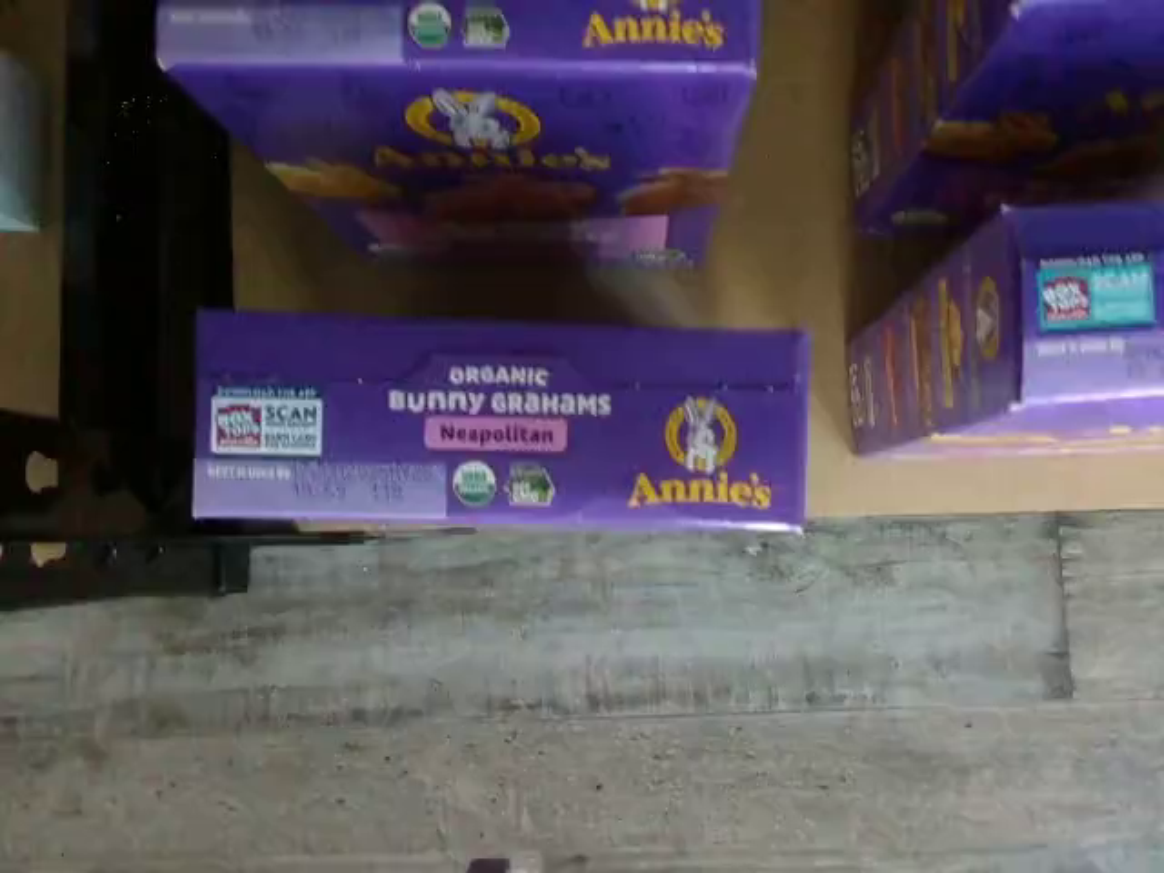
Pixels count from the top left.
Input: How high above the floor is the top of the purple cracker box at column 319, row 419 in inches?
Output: It reaches 10.9 inches.
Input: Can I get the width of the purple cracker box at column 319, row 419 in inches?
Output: Just about 1.7 inches.
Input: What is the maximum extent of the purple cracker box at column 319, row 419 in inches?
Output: About 5.3 inches.
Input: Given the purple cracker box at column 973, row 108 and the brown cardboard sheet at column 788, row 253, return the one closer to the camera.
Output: The purple cracker box is nearer the lens.
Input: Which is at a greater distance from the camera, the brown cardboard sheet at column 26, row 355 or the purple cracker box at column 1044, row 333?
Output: The more distant is the brown cardboard sheet.
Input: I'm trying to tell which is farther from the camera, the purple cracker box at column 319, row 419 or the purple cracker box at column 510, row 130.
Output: I'd go with the purple cracker box at column 510, row 130.
